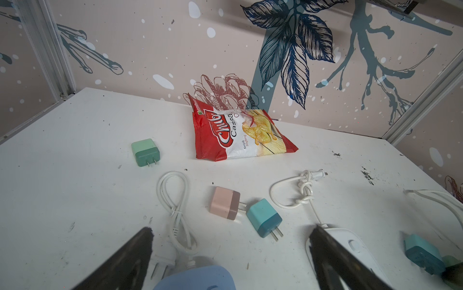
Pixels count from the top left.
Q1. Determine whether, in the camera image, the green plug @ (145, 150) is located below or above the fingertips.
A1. above

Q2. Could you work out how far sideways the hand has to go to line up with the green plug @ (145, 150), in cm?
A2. left 16.1 cm

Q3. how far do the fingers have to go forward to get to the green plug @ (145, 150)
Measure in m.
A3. ~0.215 m

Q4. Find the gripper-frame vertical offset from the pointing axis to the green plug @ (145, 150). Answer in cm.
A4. down 6.8 cm

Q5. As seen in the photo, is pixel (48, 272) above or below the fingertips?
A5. below

